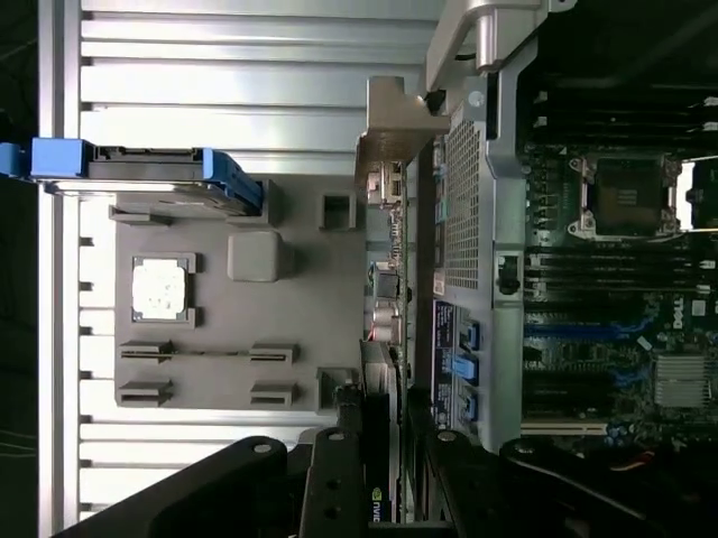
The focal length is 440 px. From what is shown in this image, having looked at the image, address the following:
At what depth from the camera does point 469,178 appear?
0.272 meters

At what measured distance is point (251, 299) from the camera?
38.6 cm

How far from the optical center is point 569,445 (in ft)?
1.239

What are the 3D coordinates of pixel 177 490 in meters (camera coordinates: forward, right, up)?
(0.083, -0.034, -0.041)

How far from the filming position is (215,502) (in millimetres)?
86

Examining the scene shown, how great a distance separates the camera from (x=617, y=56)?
1.063ft

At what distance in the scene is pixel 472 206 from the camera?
0.262 m

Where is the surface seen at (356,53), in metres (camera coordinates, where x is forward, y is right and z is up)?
(0.386, -0.002, 0.195)

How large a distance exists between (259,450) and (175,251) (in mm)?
319

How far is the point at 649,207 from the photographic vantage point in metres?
0.374

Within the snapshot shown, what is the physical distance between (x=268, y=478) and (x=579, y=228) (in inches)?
14.03

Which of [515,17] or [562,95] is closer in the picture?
[515,17]

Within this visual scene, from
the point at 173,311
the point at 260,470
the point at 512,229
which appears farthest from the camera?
the point at 173,311

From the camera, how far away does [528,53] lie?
9.42 inches

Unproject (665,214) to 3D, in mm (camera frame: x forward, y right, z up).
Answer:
(374, 263, 51)

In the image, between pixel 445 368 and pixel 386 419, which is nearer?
pixel 386 419

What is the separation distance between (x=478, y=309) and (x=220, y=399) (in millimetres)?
250

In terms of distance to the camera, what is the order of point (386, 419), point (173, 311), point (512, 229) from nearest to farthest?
point (386, 419)
point (512, 229)
point (173, 311)

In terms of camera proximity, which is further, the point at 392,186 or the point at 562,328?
the point at 562,328

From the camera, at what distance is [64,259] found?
0.391 metres

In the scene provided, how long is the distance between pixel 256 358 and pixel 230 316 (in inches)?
1.88

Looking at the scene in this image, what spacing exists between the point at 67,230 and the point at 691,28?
1.643ft

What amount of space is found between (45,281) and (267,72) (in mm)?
272
